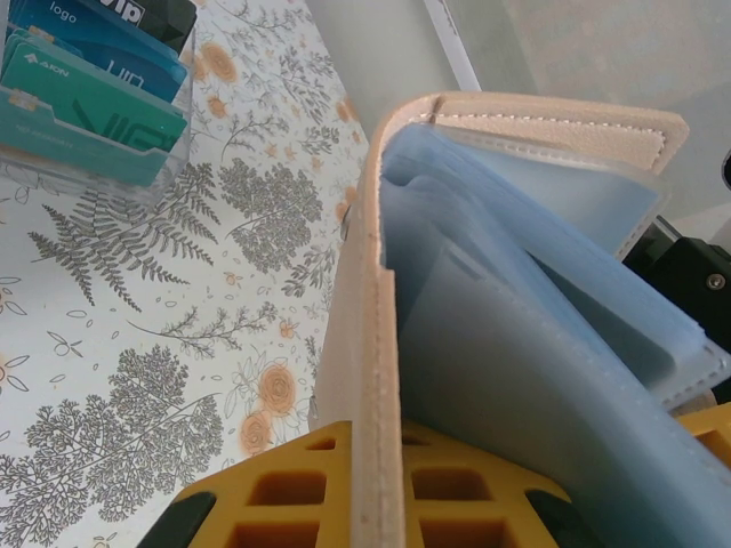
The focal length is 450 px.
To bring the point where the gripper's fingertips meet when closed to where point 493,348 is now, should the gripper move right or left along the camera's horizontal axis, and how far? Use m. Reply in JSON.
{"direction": "right", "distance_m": 0.020}

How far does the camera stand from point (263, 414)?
33.2 centimetres

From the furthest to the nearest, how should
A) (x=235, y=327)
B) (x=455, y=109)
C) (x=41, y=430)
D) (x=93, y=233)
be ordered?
1. (x=235, y=327)
2. (x=93, y=233)
3. (x=41, y=430)
4. (x=455, y=109)

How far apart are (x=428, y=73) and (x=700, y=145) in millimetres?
384

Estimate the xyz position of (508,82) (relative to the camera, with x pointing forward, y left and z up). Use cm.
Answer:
(64.6, -21.4, 27.7)

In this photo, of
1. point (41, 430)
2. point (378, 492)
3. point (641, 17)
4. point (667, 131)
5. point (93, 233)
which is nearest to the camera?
point (378, 492)

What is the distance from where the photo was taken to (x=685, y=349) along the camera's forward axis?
0.08 m

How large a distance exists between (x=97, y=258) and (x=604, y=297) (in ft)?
0.89

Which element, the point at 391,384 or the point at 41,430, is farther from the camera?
the point at 41,430

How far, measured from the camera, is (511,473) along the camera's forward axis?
6.7 cm

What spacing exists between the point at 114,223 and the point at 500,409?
0.906 feet

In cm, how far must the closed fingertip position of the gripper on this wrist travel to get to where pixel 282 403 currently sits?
27.5

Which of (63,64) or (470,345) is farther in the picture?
(63,64)

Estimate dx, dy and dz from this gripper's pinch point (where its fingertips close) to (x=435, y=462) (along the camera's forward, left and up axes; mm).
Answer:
(-23, -10, 5)

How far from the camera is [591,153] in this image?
0.413 ft

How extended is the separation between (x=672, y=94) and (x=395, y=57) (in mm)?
380

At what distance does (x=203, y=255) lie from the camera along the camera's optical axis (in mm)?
333

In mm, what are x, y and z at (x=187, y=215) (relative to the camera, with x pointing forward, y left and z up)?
(332, 128, 44)

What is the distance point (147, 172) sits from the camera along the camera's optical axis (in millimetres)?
282

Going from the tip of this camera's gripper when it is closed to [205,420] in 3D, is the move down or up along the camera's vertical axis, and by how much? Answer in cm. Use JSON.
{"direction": "down", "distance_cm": 6.0}

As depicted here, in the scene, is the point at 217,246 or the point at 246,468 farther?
the point at 217,246

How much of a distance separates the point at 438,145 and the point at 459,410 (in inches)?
2.12

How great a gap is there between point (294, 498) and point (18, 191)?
254 millimetres

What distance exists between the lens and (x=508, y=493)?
0.06 meters

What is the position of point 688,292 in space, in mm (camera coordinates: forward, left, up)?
(144, -106, -6)

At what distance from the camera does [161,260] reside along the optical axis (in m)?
0.30

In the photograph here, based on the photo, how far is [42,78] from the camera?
22.3 cm
